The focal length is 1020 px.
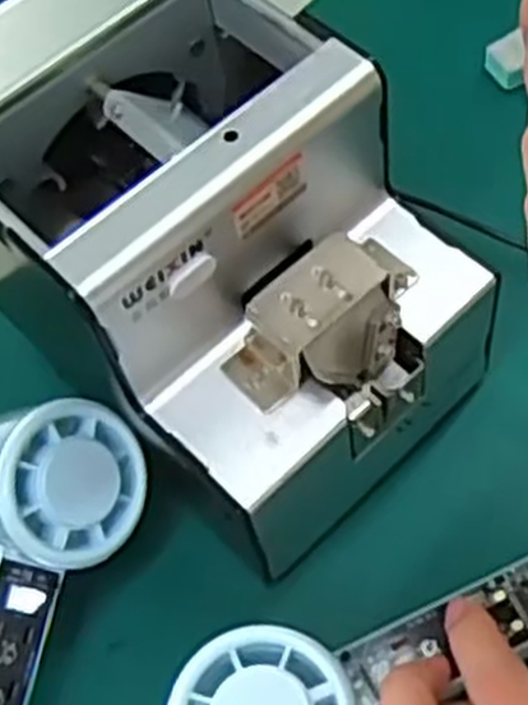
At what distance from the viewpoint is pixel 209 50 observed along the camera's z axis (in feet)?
1.25

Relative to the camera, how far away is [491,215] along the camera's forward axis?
0.59m

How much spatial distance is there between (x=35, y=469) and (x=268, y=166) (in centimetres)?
13.3

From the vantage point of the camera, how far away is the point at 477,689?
0.30 m

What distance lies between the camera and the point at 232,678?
32.1 centimetres

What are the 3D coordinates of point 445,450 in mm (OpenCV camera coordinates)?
(76, 40, 422)

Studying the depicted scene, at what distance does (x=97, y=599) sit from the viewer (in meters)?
0.40

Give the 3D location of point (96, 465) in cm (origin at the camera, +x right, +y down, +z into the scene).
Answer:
(-5.9, 3.9, 36.8)

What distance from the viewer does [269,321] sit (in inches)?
13.08

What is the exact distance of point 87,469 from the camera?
1.201 feet

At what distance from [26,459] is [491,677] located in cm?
16.9

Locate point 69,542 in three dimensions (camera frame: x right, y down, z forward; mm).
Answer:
(-67, 65, 362)

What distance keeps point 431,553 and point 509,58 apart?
0.809 ft

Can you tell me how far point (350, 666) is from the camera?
1.116 ft

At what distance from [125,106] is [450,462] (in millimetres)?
195

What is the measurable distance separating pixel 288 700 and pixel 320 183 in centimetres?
17.8

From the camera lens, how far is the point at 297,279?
1.109 feet
